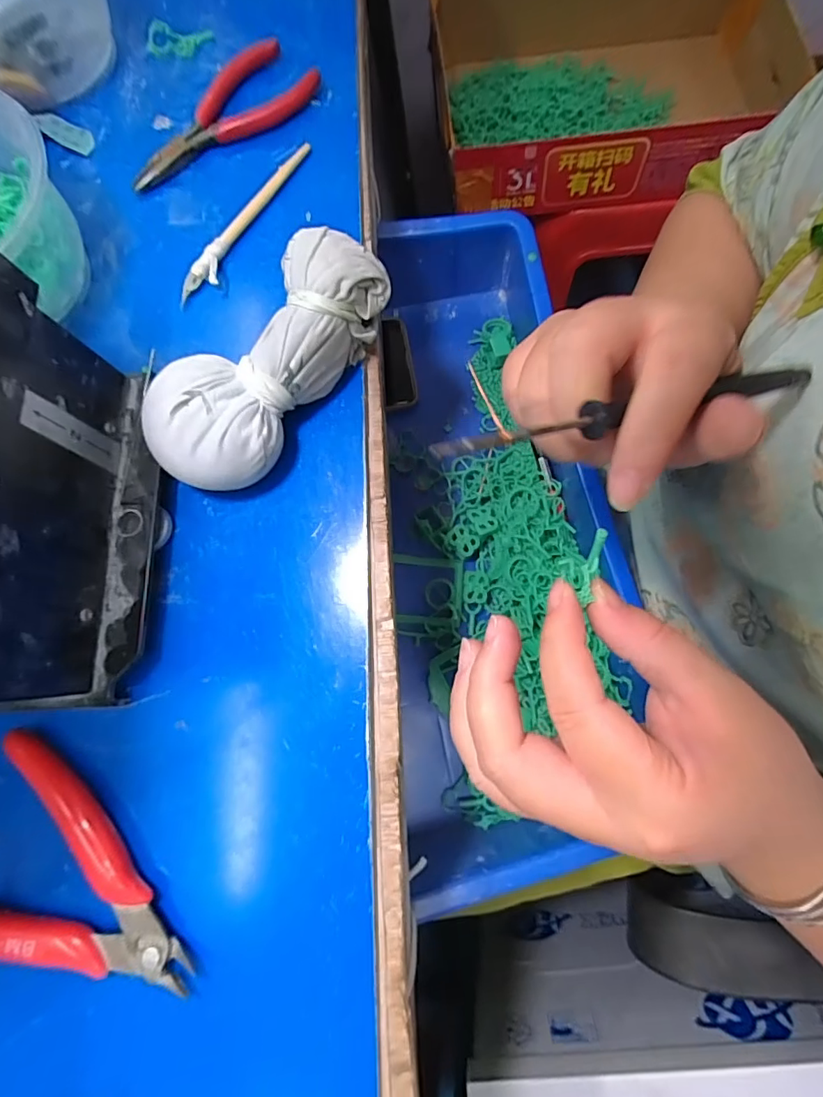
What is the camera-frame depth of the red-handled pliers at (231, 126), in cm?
29.4
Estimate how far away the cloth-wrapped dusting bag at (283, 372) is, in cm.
23.9
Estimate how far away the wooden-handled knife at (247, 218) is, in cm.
28.0
